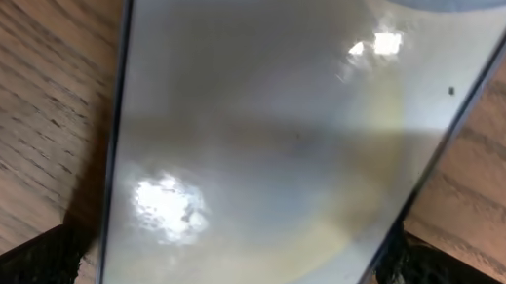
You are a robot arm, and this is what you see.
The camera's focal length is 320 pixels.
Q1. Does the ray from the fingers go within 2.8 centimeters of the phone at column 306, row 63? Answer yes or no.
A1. No.

